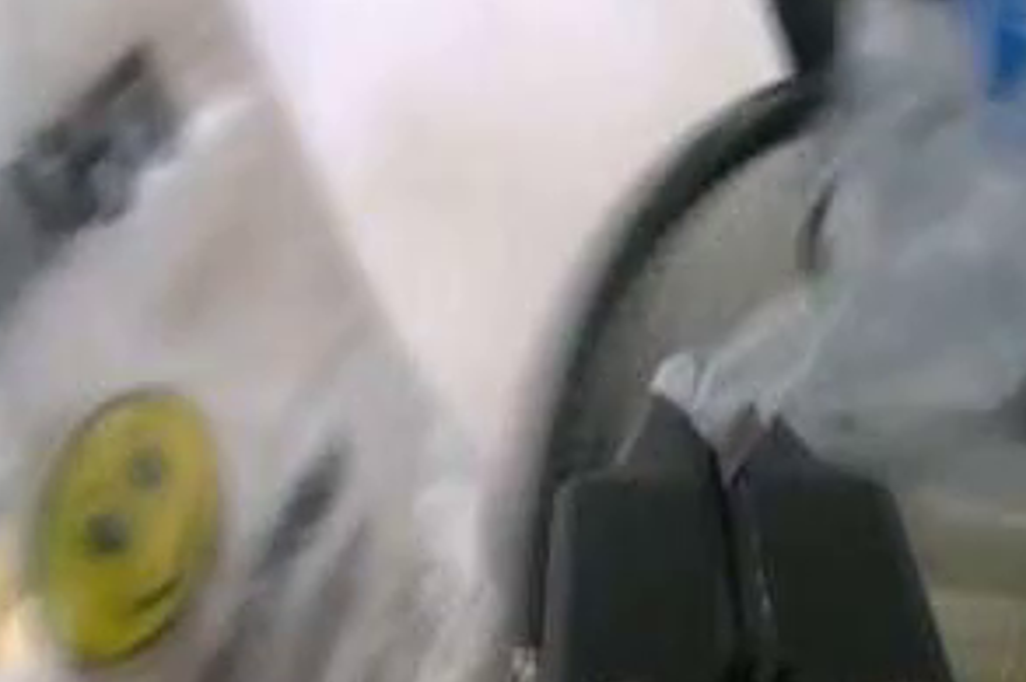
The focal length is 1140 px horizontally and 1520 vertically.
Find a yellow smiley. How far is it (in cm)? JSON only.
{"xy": [131, 498], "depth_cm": 42.5}
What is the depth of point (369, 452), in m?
0.53
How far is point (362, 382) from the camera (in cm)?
53.5
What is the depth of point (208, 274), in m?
0.48
